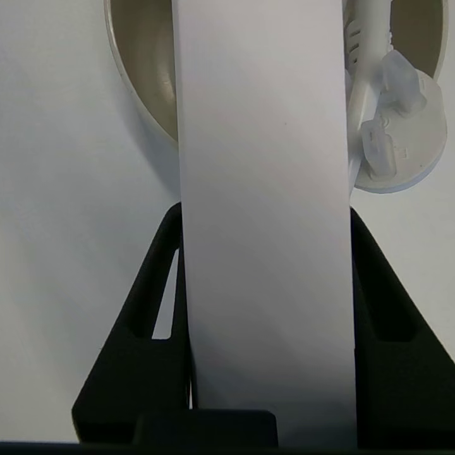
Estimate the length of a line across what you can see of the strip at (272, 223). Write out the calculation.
Actual size ~ 3.2 cm
Edges: (183, 227), (349, 220)
Size in the image = sqrt((349 - 183)**2 + (227 - 220)**2) = 166 px
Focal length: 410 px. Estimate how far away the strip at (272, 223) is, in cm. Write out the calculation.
Distance = focal length * actual size / size in the image = 410 * 3.2 / 166 = 7.9 cm
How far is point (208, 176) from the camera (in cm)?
8.0
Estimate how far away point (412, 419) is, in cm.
6.9
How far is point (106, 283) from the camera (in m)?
0.191
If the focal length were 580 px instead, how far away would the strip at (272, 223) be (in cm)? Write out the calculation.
Distance = focal length * actual size / size in the image = 580 * 3.2 / 166 = 11.2 cm
